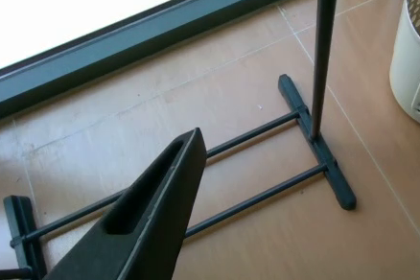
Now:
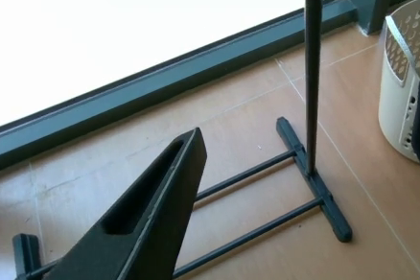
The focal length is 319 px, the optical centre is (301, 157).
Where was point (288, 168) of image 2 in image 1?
[290, 130]
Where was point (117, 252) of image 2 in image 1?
on the gripper
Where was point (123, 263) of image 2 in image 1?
on the gripper
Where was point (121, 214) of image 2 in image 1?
on the gripper
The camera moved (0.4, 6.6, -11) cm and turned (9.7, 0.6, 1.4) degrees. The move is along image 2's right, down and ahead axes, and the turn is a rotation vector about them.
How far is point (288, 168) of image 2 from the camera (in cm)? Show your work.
In image 1: (290, 130)
Lens distortion: small
Without the rotation = (290, 130) rotated by (-9.7, -0.6, -1.4) degrees = (287, 184)
Shift in y = 184 - 168 = 16 px
Pixels from centre = 184 - 157 = 27 px
Depth = (focal length × move down - pixels from centre × move ahead) / shift = (319 × 6.6 - 27 × (-11)) / 16 = (2105.4 - (-297)) / 16 = 2402.4 / 16 = 150.2 cm
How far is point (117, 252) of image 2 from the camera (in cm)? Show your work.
In image 1: it moves with the camera, so can't triangulate
Estimated depth ≈ 17.8 cm
